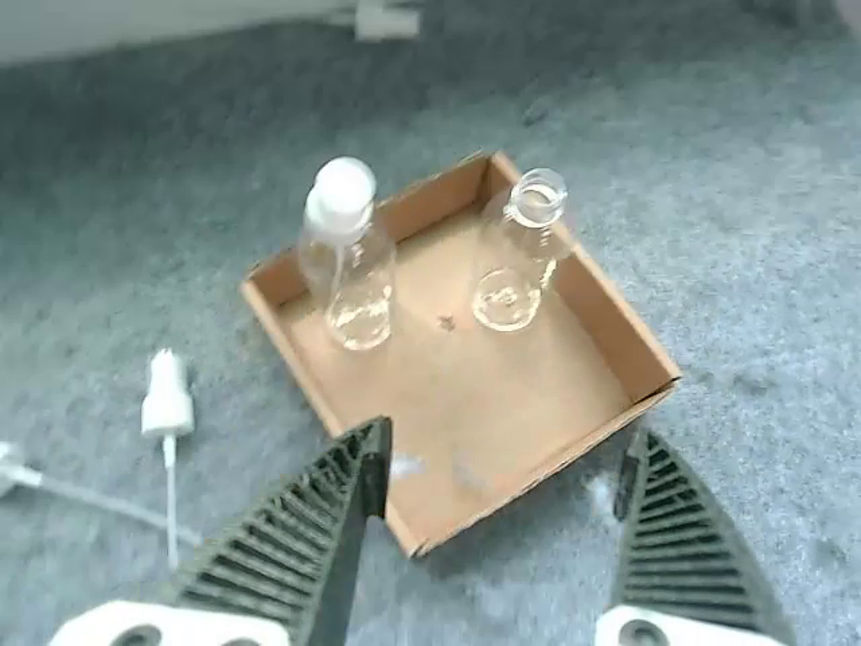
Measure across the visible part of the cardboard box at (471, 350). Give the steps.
Real size ≈ 15.7 cm
Edges: (378, 204), (551, 474)
Size in pixels = √((551 − 378)² + (474 − 204)²) = 321 px
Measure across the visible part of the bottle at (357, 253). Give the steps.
Real size ≈ 4.0 cm
Edges: (297, 253), (394, 253)
Size in pixels = 394 − 297 = 97 px
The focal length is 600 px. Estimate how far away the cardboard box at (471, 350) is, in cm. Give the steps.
Distance from the camera = focal length × real size / size in pixels = 600 × 15.7 / 321 = 29.3 cm
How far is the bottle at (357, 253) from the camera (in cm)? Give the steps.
Distance from the camera = focal length × real size / size in pixels = 600 × 4.0 / 97 = 24.7 cm
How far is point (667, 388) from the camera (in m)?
0.287
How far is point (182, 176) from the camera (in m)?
0.356
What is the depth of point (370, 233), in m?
0.239
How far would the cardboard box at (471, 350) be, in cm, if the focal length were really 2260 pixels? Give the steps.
Distance from the camera = focal length × real size / size in pixels = 2260 × 15.7 / 321 = 110.5 cm
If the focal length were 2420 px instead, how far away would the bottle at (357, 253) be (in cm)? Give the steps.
Distance from the camera = focal length × real size / size in pixels = 2420 × 4.0 / 97 = 99.8 cm
